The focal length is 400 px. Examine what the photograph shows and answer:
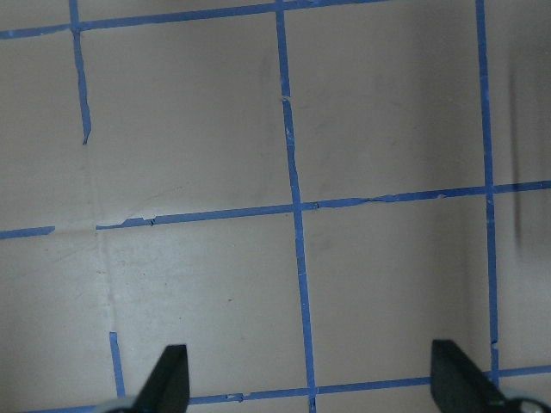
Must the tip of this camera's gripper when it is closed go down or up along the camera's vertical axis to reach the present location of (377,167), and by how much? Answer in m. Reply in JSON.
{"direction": "up", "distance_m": 0.105}

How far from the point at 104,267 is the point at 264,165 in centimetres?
23.7

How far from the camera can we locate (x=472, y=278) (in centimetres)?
50.1

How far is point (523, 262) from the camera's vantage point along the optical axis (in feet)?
1.64

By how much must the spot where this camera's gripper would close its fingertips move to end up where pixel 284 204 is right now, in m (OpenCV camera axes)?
(-0.003, -0.060, 0.333)

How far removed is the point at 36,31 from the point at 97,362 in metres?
0.41

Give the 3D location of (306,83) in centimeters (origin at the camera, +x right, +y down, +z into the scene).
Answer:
(3.4, -14.8, 47.9)

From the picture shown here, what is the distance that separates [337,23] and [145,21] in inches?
8.92

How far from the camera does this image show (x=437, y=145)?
1.593 ft

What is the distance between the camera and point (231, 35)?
47.4 centimetres

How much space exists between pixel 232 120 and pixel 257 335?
0.889 ft

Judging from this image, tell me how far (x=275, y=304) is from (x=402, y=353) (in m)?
0.17

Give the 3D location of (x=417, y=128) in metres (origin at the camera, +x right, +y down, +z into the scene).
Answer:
(0.170, -0.094, 0.483)

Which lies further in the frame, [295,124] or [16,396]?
[16,396]

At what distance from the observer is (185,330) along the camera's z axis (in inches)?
20.02

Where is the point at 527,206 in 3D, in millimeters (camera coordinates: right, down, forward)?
(308, -1, 492)

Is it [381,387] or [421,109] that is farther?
[381,387]

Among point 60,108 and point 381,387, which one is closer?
point 60,108

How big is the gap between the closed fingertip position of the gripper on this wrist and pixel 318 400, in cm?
40.8

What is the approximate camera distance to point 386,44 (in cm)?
47.4

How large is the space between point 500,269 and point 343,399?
0.26 meters

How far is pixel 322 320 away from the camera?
507 mm

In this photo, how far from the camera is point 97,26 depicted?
47.3 cm

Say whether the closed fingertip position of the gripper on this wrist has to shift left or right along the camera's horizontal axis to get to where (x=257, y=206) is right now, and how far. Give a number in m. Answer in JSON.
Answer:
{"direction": "left", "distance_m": 0.036}

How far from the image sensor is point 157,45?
47.5 centimetres
